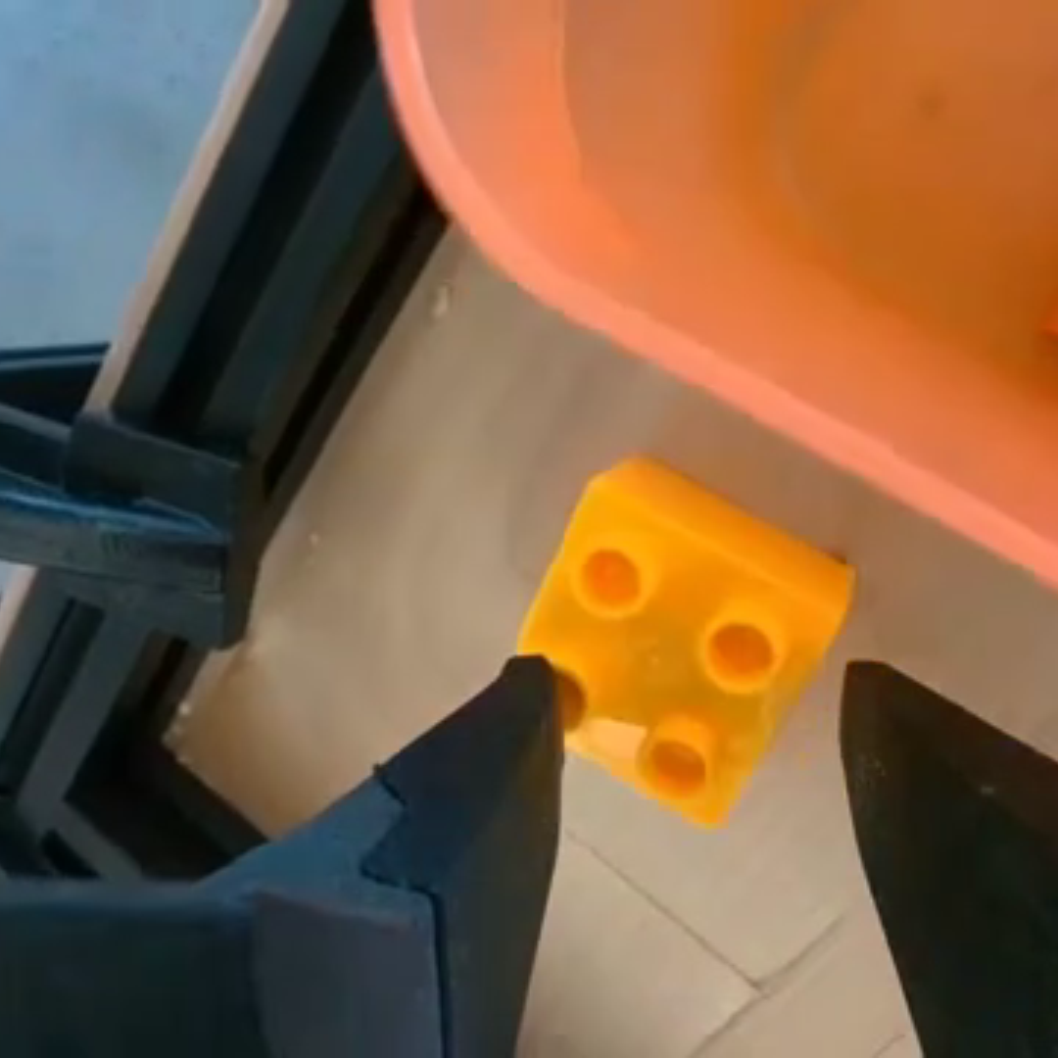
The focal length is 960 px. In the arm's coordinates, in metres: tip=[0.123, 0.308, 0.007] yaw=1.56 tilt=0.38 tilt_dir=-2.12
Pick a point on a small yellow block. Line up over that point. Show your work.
Small yellow block: at (686, 630)
Going straight down, the gripper lands at: (707, 706)
Offset right in the image ≈ -0.001 m
Offset up in the image ≈ 0.010 m
Image right, in the arm's axes = (cos(yaw), sin(yaw)) = (cos(1.56), sin(1.56)) = (0.011, 1.000)
Image up, in the arm's axes = (-sin(yaw), cos(yaw)) = (-1.000, 0.011)
Move = offset right × image right + offset up × image up = -0.001 × (0.011, 1.000) + 0.010 × (-1.000, 0.011) = (-0.010, -0.001) m
New position = tip + move = (0.123, 0.308) + (-0.010, -0.001) = (0.113, 0.307) m
Length of the move = √((-0.010)² + (-0.001)²) = 0.010 m
Already lined up (within 0.02 m)? 0.010 < 0.02, so yes
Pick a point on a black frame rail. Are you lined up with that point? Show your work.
Black frame rail: at (295, 260)
Going straight down, the gripper lands at: (707, 706)
Offset right in the image ≈ -0.051 m
Offset up in the image ≈ 0.051 m
Image right, in the arm's axes = (cos(yaw), sin(yaw)) = (cos(1.56), sin(1.56)) = (0.011, 1.000)
Image up, in the arm's axes = (-sin(yaw), cos(yaw)) = (-1.000, 0.011)
Move = offset right × image right + offset up × image up = -0.051 × (0.011, 1.000) + 0.051 × (-1.000, 0.011) = (-0.052, -0.050) m
New position = tip + move = (0.123, 0.308) + (-0.052, -0.050) = (0.071, 0.258) m
Length of the move = √((-0.052)² + (-0.050)²) = 0.072 m
Lined up (within 0.02 m)? 0.072 ≥ 0.02, so no
